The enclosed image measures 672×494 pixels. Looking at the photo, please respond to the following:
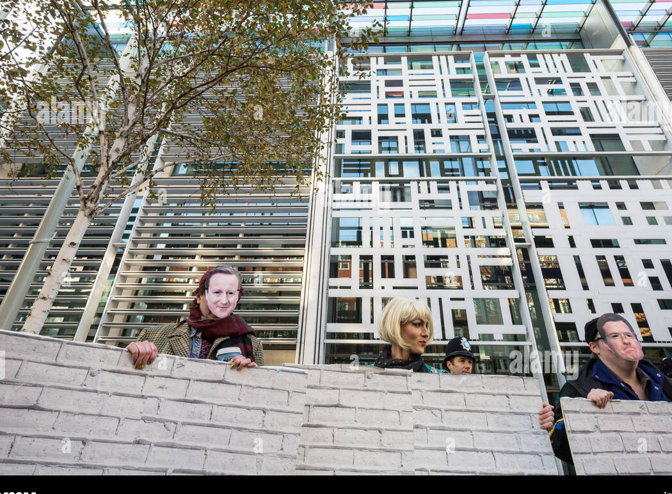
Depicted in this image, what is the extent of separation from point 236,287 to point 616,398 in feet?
8.44

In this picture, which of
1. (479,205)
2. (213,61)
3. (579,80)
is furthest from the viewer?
(579,80)

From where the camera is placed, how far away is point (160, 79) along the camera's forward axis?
5.54m

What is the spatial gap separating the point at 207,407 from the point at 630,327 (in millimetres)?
2630

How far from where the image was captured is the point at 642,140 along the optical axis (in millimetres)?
7077

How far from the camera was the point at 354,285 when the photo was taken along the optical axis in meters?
5.92

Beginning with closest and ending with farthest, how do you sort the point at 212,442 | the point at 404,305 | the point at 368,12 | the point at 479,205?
the point at 212,442
the point at 404,305
the point at 479,205
the point at 368,12

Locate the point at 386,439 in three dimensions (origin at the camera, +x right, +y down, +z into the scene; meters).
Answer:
(0.26, 0.98, 1.90)

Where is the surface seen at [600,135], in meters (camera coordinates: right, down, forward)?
(5.66, -2.37, 7.27)

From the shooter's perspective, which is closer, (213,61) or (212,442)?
(212,442)

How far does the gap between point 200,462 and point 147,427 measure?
0.91ft

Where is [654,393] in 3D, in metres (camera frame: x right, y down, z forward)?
(2.07, 0.95, 2.29)

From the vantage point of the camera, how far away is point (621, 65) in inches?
322

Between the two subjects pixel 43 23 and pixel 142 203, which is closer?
pixel 43 23

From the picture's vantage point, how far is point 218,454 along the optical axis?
167 cm

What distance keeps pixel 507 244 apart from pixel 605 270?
1.60 m

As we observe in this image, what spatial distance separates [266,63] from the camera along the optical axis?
4958 mm

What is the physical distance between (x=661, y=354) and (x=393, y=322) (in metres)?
5.23

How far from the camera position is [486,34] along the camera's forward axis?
33.8ft

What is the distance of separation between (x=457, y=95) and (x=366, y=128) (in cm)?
246

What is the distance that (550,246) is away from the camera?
20.0 ft

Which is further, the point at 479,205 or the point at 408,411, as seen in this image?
the point at 479,205

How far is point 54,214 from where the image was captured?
4826mm
